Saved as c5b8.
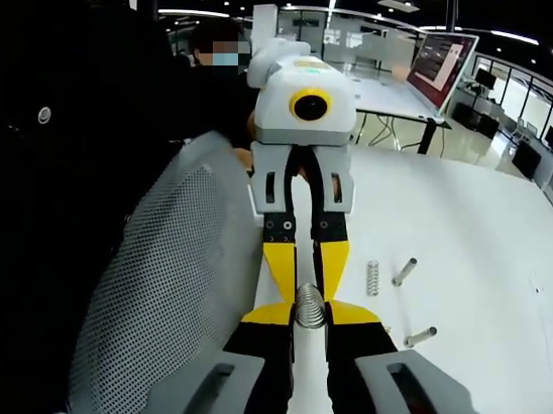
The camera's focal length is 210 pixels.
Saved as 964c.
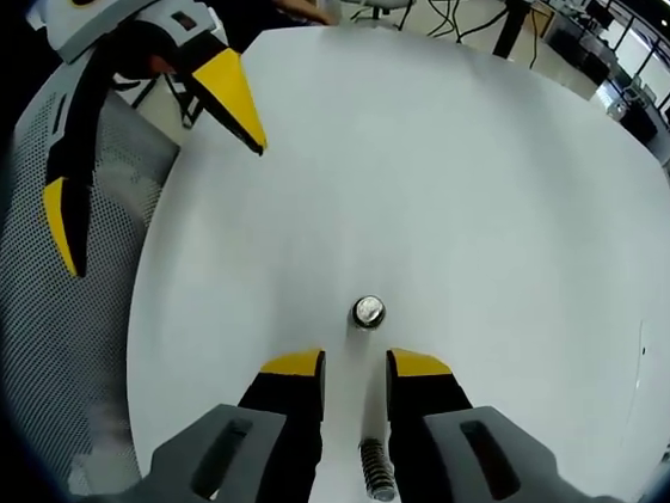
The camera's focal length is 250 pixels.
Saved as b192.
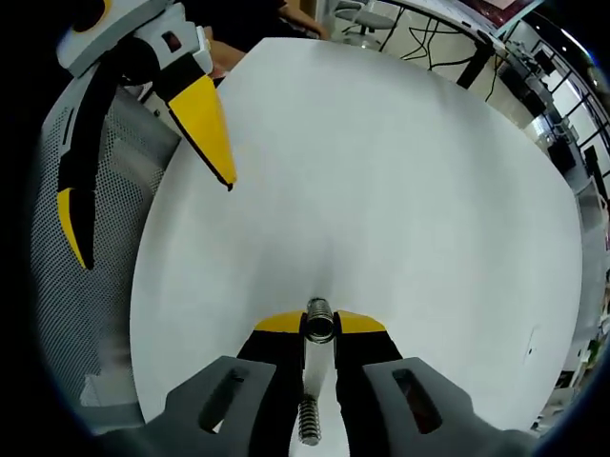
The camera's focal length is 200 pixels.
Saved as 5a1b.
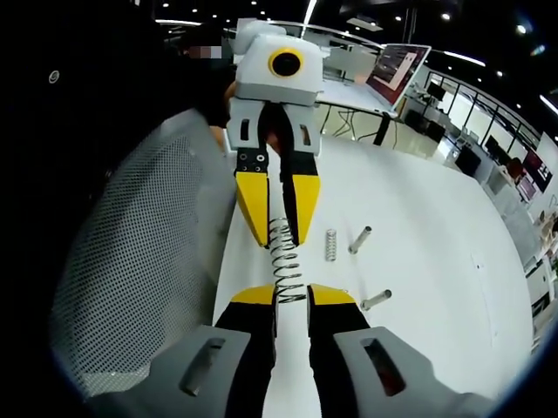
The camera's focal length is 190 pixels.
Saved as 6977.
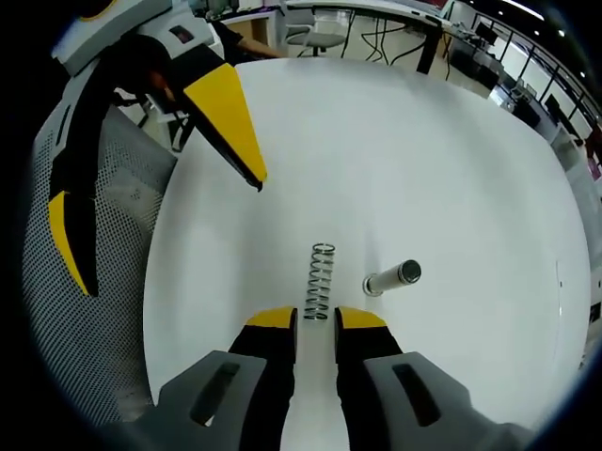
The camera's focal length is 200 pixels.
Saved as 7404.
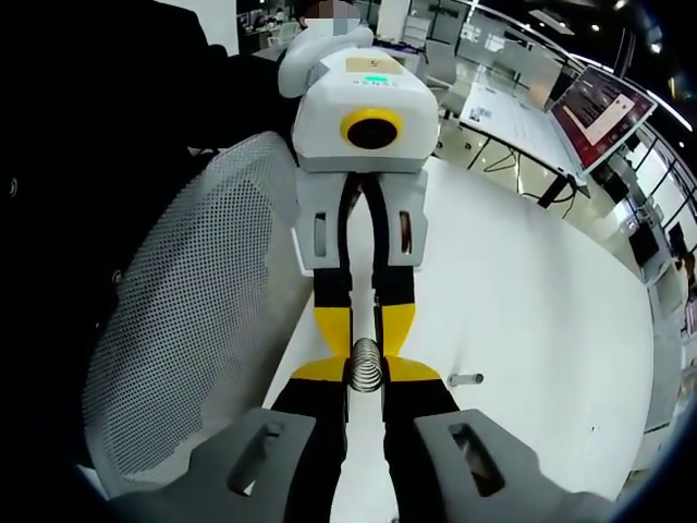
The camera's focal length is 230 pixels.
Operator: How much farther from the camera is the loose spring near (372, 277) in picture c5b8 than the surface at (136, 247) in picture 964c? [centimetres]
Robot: 8 centimeters
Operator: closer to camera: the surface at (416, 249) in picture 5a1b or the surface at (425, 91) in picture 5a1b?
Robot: The surface at (416, 249) in picture 5a1b
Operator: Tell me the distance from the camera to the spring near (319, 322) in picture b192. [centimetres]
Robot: 10 centimeters
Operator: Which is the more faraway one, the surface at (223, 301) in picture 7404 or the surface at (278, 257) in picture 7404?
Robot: The surface at (278, 257) in picture 7404
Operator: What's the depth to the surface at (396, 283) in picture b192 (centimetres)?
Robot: 15 centimeters
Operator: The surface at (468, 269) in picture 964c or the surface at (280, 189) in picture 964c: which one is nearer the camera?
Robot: The surface at (468, 269) in picture 964c
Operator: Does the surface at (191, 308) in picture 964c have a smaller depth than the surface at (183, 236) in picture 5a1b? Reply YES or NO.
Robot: YES
